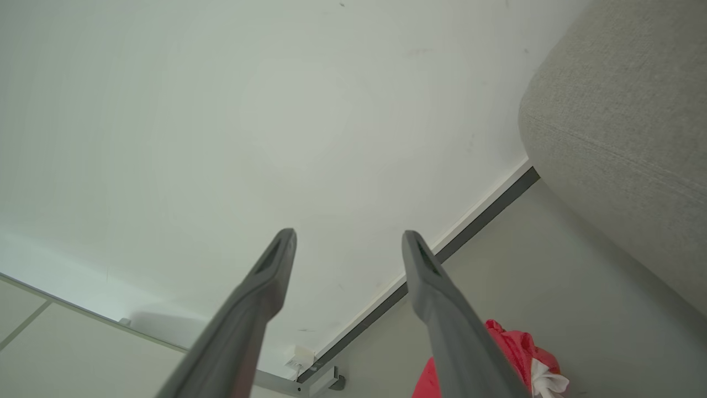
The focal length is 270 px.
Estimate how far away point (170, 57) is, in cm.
52.5
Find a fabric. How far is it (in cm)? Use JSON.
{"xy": [550, 383], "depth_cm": 32.3}
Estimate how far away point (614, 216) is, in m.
0.243
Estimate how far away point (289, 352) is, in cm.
106.2
